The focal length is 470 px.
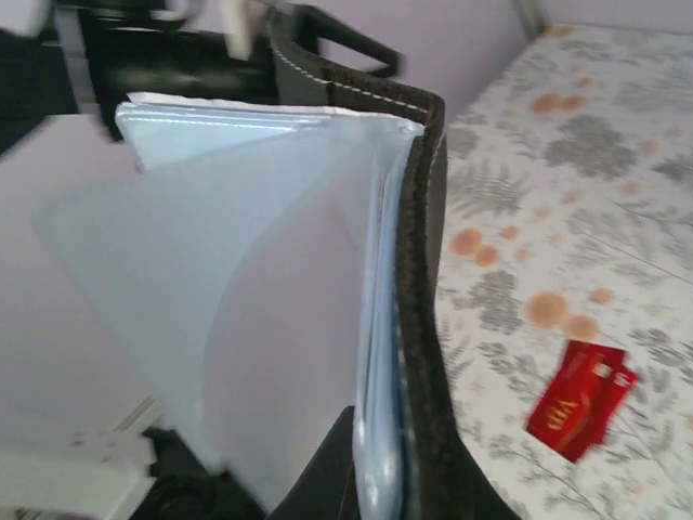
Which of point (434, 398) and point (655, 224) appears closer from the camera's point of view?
point (434, 398)

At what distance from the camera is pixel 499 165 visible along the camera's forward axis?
604mm

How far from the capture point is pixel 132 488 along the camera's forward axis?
1.363 feet

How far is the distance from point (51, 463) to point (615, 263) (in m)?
0.52

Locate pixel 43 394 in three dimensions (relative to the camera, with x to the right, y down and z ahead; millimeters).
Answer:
(-435, 195, 706)

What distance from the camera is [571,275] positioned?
0.45 meters

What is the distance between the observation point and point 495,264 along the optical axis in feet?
1.70

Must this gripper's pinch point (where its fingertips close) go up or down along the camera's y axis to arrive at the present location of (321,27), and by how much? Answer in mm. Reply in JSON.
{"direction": "up", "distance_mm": 192}

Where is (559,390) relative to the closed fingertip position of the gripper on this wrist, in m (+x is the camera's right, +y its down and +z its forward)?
(0.179, 0.081, 0.301)

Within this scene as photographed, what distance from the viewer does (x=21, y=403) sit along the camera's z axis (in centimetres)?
69.8

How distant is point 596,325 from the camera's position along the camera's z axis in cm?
40.9

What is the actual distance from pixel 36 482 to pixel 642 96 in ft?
2.35

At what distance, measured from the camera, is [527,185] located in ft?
1.82

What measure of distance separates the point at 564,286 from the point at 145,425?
0.65 m

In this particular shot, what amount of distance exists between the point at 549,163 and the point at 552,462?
1.155ft

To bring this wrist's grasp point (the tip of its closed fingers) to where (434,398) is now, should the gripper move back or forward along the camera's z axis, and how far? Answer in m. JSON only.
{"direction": "back", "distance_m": 0.033}

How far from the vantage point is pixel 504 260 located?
0.52 metres

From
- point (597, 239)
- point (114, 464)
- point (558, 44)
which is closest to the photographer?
point (114, 464)

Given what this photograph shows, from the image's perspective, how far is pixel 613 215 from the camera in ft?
1.51

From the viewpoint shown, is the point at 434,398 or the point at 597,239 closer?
the point at 434,398

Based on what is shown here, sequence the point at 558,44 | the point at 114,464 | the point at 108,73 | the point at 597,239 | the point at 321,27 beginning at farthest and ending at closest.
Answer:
the point at 558,44
the point at 597,239
the point at 114,464
the point at 321,27
the point at 108,73

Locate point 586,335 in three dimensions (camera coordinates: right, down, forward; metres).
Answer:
(0.222, 0.070, 0.411)

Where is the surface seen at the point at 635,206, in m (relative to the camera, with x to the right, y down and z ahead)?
(0.297, -0.055, 0.452)

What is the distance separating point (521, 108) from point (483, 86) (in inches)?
5.62

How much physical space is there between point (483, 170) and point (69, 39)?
485 mm

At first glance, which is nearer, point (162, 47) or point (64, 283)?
point (162, 47)

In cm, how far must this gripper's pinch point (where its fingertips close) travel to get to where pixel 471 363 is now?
39.8
